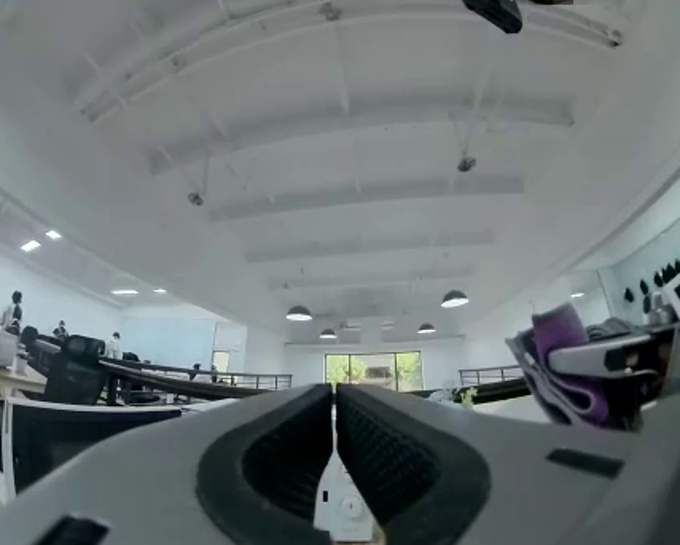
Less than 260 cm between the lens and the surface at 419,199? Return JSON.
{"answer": false}
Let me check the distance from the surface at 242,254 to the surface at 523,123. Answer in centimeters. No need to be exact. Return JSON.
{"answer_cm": 540}
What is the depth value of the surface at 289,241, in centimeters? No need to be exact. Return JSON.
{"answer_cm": 479}
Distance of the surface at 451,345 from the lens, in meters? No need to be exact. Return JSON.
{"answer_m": 6.64}
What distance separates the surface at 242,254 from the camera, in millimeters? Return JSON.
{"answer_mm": 5059}
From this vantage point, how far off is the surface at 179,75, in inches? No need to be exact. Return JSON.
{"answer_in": 61}
